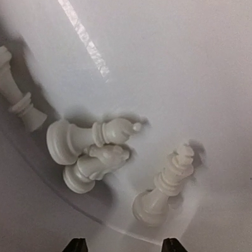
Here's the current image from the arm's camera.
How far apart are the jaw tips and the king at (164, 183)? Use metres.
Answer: Looks like 0.037 metres.
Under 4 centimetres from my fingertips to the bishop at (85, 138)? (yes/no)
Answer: no
